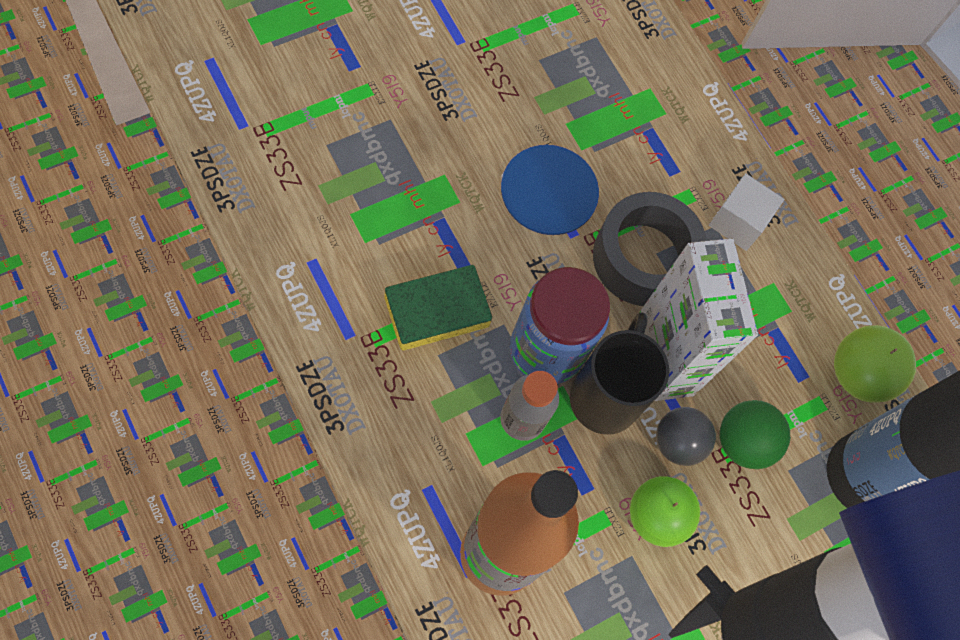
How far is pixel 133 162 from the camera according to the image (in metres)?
2.102

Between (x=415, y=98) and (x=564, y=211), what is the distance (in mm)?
204

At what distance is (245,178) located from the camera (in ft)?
3.682

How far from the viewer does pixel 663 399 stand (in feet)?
3.563

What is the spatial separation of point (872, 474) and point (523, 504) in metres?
0.389

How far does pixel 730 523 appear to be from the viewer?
3.456ft

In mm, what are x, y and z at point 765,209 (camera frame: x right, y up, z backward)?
(294, 114, -1121)

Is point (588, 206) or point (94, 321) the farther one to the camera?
point (94, 321)

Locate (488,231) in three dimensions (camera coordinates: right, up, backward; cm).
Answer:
(0.9, 9.2, -113.2)

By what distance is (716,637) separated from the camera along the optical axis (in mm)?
1015

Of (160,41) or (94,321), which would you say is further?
(94,321)

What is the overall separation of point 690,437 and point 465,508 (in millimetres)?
222

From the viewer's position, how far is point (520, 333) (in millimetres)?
1020

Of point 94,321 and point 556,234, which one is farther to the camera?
point 94,321

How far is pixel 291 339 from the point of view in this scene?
106.9 centimetres

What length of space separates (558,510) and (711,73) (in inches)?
26.52

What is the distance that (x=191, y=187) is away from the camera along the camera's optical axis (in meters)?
1.112
